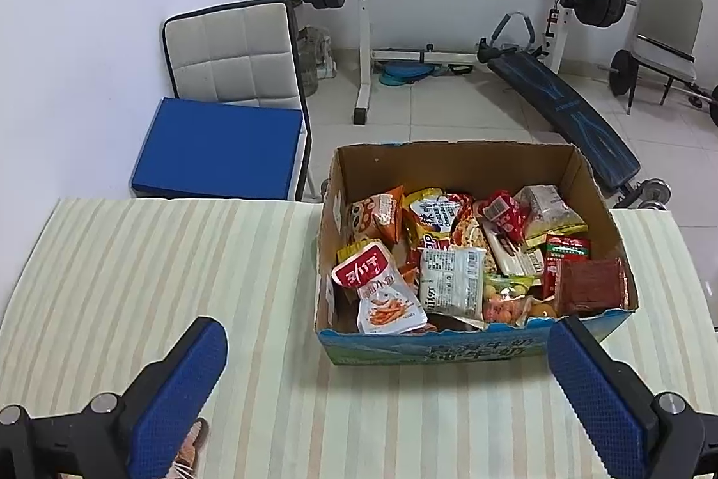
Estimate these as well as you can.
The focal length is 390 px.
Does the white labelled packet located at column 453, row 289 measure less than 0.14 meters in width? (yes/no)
yes

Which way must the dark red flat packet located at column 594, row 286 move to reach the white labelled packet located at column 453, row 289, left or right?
left

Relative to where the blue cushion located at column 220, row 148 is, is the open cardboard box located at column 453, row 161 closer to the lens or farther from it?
closer

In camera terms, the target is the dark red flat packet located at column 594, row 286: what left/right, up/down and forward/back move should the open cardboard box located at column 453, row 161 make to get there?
0.144 meters right, 0.152 meters down, 0.135 meters back

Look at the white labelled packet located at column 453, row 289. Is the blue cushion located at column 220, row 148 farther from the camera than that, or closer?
farther

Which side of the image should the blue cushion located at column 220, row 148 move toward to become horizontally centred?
right

